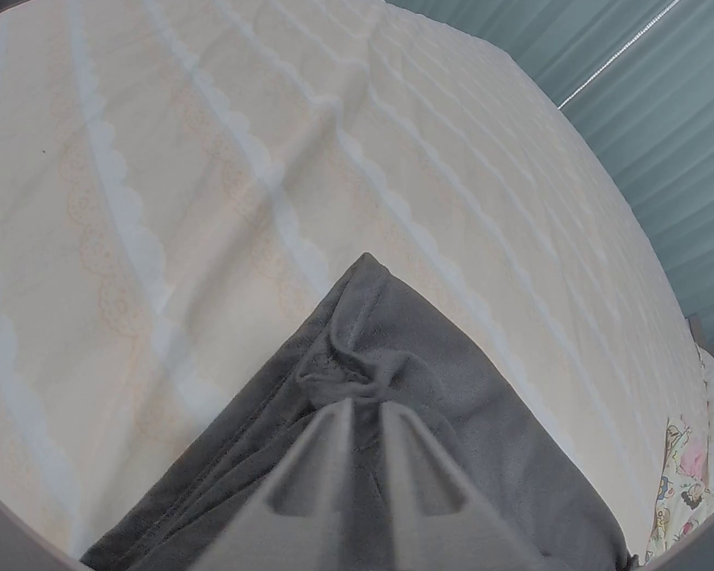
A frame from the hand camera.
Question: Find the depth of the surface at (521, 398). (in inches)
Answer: Around 6.9 inches

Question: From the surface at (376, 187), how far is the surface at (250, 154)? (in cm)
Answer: Around 8.4 centimeters

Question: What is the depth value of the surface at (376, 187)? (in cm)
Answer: Around 18.4 centimeters

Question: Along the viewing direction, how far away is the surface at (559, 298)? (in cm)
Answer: Around 23.8 centimeters

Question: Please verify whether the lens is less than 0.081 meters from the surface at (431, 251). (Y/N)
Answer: N

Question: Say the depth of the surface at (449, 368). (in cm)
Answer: Around 14.5 centimeters

